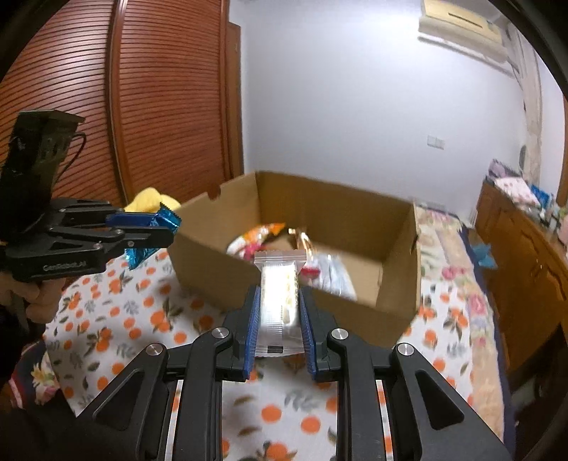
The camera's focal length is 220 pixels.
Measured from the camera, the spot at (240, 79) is 6.0 feet away.
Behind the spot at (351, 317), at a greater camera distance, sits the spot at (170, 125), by 2.2 feet.
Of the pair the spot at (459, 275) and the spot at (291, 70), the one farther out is the spot at (291, 70).
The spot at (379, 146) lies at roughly 5.5 feet from the camera.
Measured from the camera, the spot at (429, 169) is 5.1 feet away.
